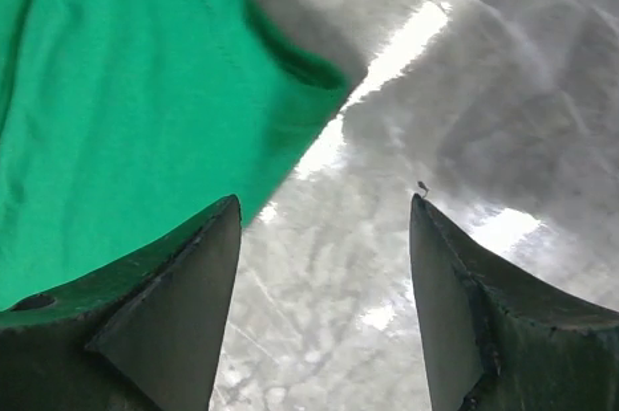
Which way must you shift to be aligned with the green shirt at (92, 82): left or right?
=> Left, as far as I can tell.
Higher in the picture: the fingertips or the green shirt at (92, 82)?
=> The green shirt at (92, 82) is higher in the picture.
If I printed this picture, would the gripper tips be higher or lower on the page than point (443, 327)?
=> In the picture, the gripper tips appear higher than point (443, 327).
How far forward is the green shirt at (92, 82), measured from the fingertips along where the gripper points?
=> 0.070 metres or so.
